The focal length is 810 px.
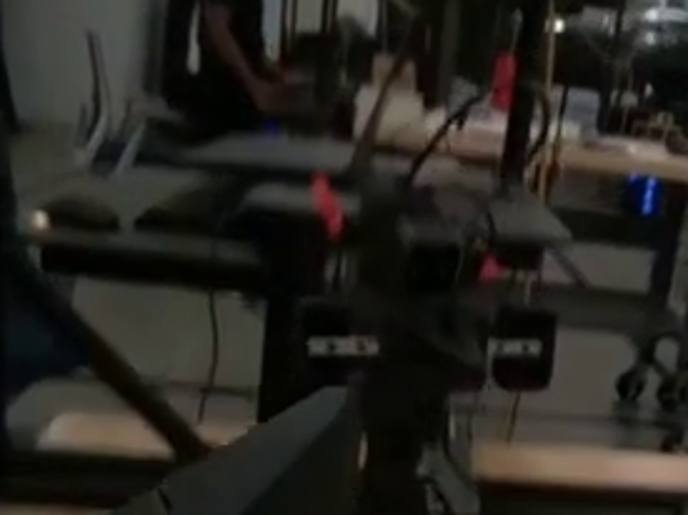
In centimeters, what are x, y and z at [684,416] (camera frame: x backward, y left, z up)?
(-268.5, -118.5, -55.6)

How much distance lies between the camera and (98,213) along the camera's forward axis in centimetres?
121.5

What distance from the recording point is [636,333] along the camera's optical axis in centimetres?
282.6

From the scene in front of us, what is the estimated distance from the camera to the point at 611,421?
9.286 feet

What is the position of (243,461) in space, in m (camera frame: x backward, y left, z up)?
(-0.084, 0.010, -0.020)

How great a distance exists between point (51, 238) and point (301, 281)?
331 millimetres

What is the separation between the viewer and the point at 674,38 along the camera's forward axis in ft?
15.752

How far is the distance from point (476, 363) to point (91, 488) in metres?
0.419

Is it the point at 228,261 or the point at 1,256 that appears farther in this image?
the point at 228,261

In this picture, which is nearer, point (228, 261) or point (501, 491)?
point (501, 491)

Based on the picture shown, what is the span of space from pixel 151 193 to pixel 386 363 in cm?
84.6

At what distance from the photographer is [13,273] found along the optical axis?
0.719m

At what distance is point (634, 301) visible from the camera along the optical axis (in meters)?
2.944

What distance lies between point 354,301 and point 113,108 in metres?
3.918

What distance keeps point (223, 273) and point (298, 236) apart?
0.118 meters

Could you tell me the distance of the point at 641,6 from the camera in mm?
4878

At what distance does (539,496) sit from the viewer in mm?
797

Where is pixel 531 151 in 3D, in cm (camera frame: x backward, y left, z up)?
(-160.1, -37.6, 21.3)

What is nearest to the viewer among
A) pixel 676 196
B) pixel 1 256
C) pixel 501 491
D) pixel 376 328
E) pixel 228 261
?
pixel 376 328

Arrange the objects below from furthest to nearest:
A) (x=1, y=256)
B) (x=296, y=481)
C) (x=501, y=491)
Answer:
(x=501, y=491)
(x=1, y=256)
(x=296, y=481)

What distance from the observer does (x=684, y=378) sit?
8.842 ft

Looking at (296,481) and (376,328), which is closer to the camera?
(296,481)

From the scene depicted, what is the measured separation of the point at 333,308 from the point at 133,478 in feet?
1.127
